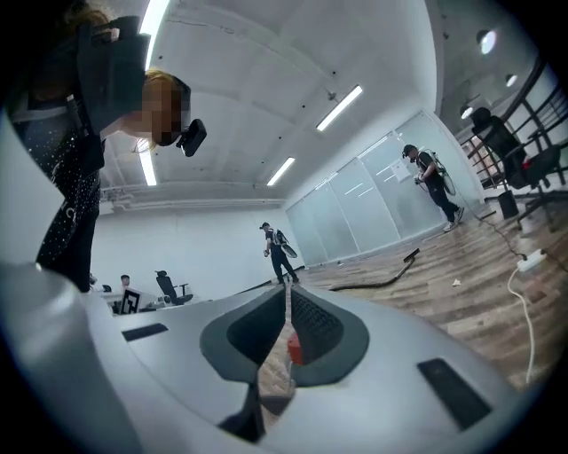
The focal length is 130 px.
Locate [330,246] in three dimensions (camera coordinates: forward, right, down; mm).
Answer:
(4219, 1473, 758)

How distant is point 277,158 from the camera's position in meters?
4.323

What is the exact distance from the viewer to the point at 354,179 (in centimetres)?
336.3

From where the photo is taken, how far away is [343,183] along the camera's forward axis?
3627mm

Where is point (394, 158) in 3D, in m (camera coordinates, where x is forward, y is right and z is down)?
(2.493, 2.608, -1.573)

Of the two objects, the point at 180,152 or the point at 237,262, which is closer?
the point at 180,152

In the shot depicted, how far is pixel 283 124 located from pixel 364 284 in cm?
399.9

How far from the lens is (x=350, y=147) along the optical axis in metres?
3.281

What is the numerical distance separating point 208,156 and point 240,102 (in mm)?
1779

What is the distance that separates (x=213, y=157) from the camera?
3.423m

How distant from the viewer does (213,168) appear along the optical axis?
3.803 metres

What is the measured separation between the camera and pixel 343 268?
290.3 cm

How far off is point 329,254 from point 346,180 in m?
2.388

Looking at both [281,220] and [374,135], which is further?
[281,220]

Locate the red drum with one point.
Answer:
[292,348]

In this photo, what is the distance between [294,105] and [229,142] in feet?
6.370

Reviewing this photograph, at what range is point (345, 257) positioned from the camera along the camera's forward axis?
3861 mm
